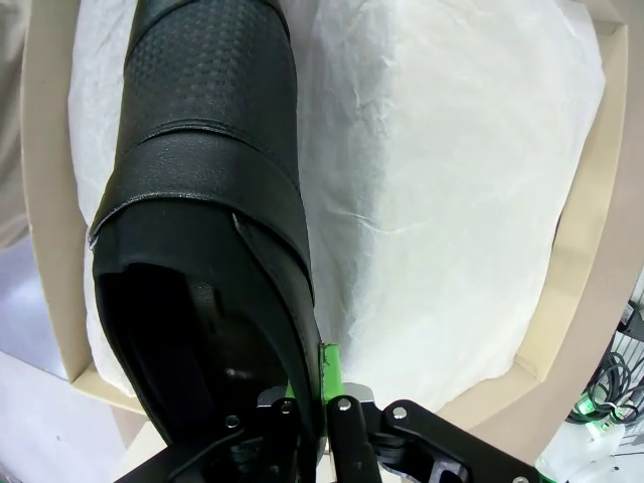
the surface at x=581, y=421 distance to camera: 47.2 cm
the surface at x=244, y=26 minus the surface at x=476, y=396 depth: -17.2 cm
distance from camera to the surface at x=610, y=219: 27.3 cm
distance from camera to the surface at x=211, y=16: 10.5 cm
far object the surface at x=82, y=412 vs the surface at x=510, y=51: The surface at x=82, y=412
